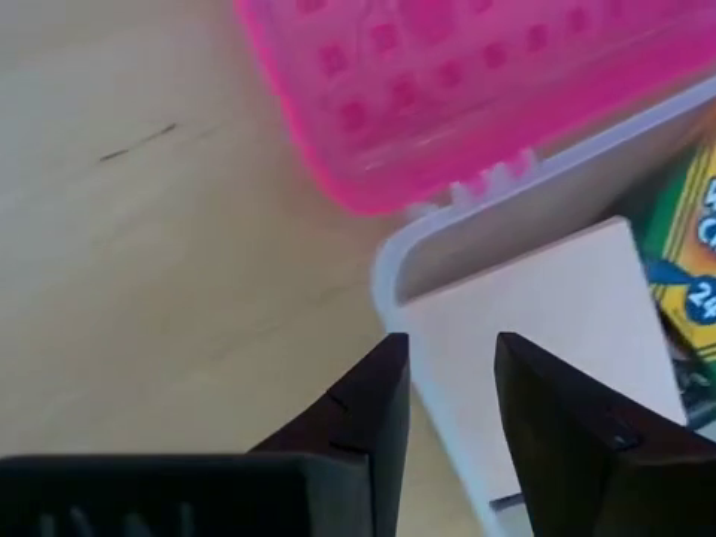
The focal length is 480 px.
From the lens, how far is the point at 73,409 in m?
0.147

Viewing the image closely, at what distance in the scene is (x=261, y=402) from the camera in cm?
15.8

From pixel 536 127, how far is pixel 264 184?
0.085 metres

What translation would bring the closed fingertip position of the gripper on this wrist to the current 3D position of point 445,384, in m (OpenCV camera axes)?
(0.007, 0.016, 0.041)

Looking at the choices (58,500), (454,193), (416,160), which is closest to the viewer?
(58,500)

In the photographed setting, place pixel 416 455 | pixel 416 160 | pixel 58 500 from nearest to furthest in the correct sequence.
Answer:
1. pixel 58 500
2. pixel 416 160
3. pixel 416 455

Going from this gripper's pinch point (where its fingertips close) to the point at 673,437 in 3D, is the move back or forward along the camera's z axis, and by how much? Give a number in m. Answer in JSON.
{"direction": "back", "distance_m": 0.050}

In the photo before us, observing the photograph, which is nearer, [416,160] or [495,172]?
[495,172]

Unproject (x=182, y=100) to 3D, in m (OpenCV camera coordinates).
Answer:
(-0.048, -0.047, 0.140)

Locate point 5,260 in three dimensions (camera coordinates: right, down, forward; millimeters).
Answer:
(-94, -2, 137)

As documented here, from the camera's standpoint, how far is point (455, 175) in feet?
0.440

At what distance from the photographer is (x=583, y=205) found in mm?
156

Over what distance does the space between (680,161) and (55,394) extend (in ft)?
0.676

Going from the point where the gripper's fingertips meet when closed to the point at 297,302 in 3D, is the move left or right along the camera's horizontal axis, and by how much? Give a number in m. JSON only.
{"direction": "left", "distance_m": 0.039}

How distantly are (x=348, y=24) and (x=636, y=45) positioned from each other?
0.104m

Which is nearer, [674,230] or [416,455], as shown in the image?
[674,230]

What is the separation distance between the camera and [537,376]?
7.7 cm

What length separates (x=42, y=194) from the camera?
13.7 cm

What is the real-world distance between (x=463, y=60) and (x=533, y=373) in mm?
111

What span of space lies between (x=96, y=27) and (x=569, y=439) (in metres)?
0.147

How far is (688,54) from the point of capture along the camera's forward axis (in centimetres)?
15.5

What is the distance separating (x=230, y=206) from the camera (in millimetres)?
147

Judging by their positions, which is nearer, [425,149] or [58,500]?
[58,500]

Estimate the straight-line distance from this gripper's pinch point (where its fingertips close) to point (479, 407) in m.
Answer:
0.053

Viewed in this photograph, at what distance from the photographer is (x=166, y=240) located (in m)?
0.145

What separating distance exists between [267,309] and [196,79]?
69mm

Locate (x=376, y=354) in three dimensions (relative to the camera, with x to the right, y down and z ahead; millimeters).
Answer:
(4, 16, 92)
